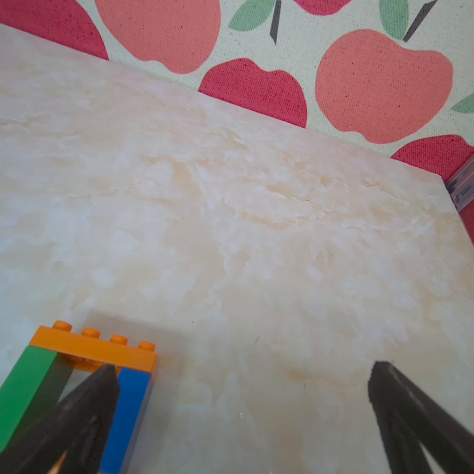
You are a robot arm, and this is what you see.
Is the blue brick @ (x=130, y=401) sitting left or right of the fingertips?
left
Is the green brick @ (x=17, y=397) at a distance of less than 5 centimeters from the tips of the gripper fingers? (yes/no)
no
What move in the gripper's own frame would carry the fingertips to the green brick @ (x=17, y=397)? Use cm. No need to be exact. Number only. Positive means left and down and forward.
+11, +3, +1
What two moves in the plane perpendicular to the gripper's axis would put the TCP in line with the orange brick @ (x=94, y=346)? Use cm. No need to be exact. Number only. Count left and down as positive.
+8, +3
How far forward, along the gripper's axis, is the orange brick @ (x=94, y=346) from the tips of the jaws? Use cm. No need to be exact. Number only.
4
